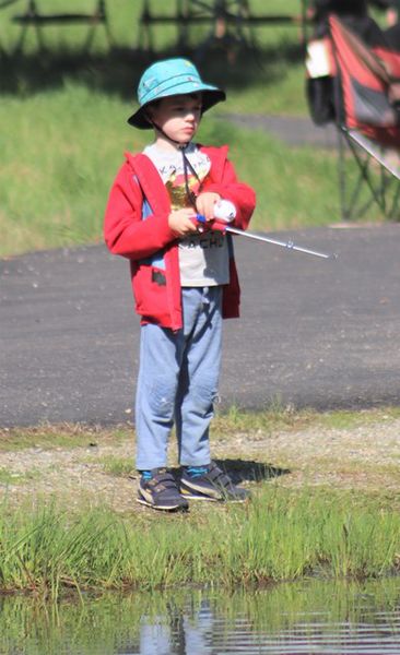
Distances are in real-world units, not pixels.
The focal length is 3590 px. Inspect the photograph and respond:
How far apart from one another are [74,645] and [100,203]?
81.7 ft

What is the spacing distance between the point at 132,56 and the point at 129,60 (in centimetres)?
60

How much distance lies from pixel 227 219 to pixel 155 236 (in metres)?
0.29

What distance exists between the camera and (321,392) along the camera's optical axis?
18.5m

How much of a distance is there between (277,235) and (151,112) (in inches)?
735

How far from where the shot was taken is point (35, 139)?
1511 inches

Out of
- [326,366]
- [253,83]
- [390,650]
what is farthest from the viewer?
[253,83]

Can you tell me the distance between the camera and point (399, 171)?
35312 mm

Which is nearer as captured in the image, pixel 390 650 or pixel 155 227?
pixel 390 650

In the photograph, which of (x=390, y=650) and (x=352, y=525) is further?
(x=352, y=525)

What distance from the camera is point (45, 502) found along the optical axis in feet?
41.7

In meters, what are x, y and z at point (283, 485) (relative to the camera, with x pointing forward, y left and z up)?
(13.95, -0.32, -0.61)

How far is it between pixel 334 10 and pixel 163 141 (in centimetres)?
2869

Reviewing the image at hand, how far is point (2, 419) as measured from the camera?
1720cm

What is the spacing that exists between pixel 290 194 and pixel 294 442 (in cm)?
2026

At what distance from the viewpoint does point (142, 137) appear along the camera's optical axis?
127 feet

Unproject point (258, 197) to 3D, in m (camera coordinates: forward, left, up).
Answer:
(35.69, -0.58, 1.30)

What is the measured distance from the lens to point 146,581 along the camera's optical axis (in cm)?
1102

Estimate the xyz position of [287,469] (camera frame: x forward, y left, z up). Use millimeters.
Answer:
(14602, -358, -580)

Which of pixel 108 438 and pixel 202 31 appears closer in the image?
pixel 108 438

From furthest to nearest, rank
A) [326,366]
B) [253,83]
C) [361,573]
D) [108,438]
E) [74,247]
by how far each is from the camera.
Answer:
[253,83] → [74,247] → [326,366] → [108,438] → [361,573]

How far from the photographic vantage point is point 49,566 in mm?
11016

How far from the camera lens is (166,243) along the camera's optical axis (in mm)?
12789
